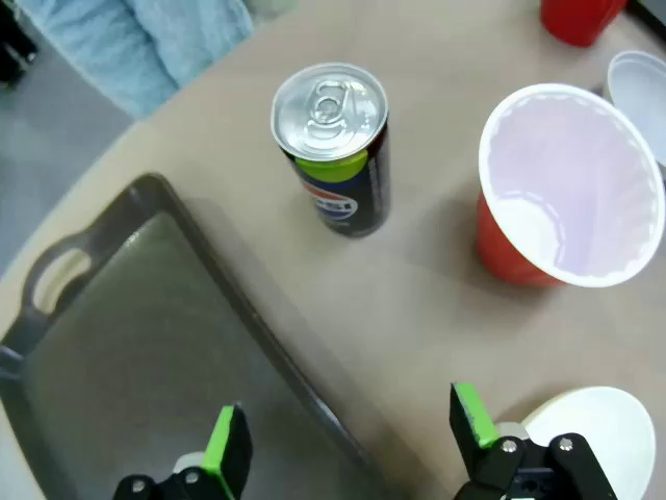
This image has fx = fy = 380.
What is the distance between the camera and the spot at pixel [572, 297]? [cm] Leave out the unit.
21.9

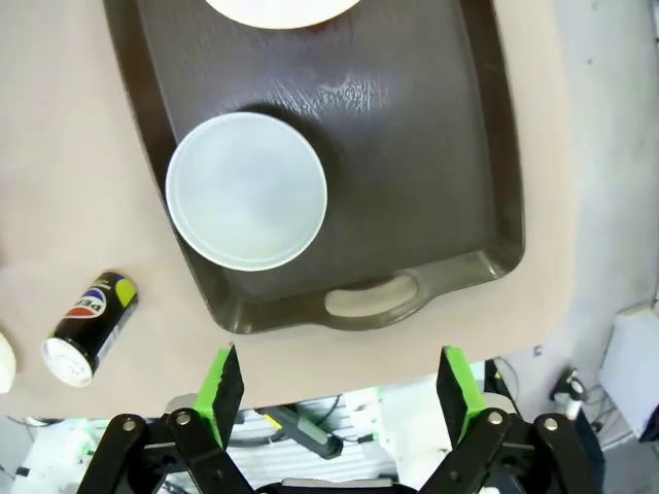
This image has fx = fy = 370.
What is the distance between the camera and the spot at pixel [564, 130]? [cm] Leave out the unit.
28.2

